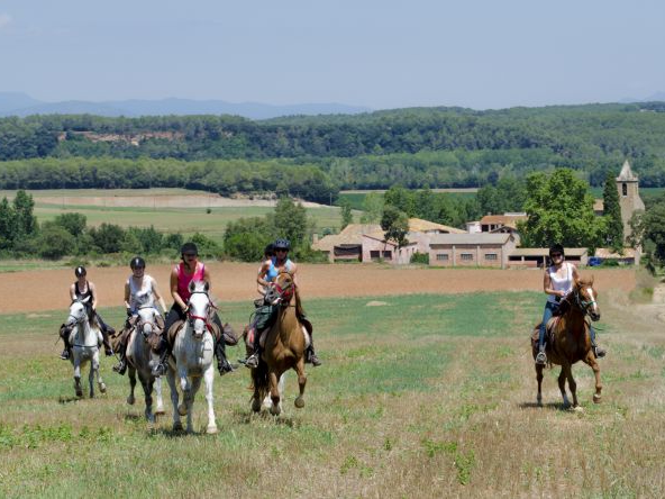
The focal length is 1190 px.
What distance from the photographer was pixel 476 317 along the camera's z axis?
55926mm

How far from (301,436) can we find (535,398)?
687 centimetres

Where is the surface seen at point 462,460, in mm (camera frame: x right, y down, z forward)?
(1453, 2358, 13258)

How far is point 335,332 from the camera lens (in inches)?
1898

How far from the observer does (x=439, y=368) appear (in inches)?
1176

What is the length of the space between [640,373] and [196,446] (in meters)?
14.4

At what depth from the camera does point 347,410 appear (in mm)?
19530

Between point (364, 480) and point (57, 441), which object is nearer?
point (364, 480)

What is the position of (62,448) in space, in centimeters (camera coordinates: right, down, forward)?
(-357, 263, 1570)

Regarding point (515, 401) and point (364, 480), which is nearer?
point (364, 480)

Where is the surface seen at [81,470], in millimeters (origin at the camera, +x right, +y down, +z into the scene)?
(-2898, 2549, 13721)

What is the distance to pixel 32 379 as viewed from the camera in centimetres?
3023

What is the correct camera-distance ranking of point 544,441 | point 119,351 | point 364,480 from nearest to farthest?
1. point 364,480
2. point 544,441
3. point 119,351

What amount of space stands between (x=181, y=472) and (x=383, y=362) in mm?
19043

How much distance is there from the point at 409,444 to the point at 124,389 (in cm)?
1272

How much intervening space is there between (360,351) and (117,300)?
153 feet

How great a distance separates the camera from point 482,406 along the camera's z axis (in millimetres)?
19863

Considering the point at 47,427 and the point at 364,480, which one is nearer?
the point at 364,480

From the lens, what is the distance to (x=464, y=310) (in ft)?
206

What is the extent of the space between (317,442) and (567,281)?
607cm

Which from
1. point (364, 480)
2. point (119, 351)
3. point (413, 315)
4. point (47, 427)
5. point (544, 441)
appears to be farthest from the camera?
point (413, 315)

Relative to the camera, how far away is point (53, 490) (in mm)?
12456

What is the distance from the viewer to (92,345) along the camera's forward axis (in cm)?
2417
